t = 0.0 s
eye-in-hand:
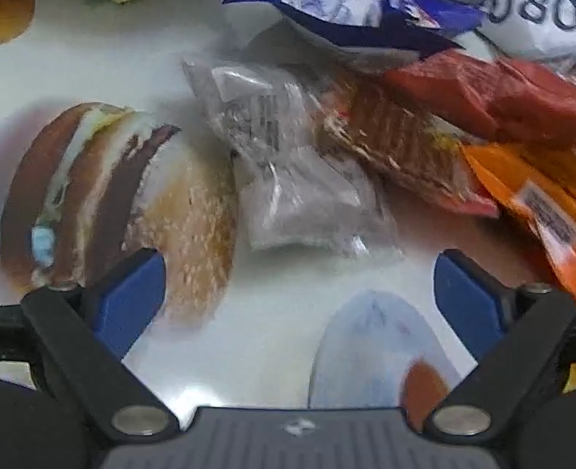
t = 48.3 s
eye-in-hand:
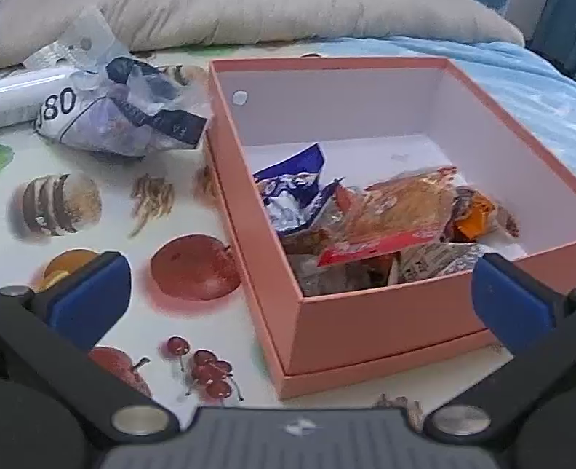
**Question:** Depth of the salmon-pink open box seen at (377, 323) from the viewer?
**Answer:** Close to 14.5 inches.

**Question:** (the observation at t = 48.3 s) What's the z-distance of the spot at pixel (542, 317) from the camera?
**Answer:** 4.0 inches or so.

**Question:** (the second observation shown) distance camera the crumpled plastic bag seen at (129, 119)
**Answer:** Roughly 20.2 inches.

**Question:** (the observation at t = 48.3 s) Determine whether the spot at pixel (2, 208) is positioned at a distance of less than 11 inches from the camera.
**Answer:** No

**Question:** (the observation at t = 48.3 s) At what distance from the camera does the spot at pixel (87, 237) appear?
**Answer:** Roughly 20.0 inches.

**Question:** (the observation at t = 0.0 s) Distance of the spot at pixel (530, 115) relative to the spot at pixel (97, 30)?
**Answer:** ~8.0 inches

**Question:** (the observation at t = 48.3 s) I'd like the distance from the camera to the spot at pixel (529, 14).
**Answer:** 88.2 inches or so.

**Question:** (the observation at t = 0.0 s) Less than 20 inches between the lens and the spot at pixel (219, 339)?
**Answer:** Yes

